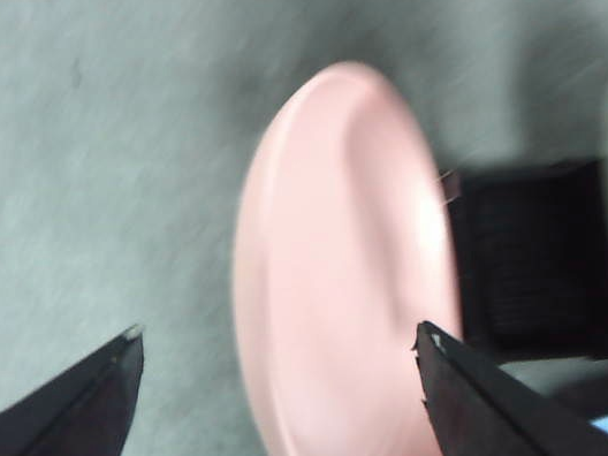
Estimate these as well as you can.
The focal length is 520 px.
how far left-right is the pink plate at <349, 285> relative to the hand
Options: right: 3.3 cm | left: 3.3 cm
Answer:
right: 3.3 cm
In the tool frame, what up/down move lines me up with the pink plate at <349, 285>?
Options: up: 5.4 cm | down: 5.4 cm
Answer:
down: 5.4 cm
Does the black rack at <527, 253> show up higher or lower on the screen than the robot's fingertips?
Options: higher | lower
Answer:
higher
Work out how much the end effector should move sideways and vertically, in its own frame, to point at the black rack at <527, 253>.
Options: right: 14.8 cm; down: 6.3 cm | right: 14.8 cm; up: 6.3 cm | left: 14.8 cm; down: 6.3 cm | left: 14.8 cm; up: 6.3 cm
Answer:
right: 14.8 cm; down: 6.3 cm
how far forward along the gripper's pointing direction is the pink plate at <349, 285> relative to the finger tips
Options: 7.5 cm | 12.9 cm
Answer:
12.9 cm
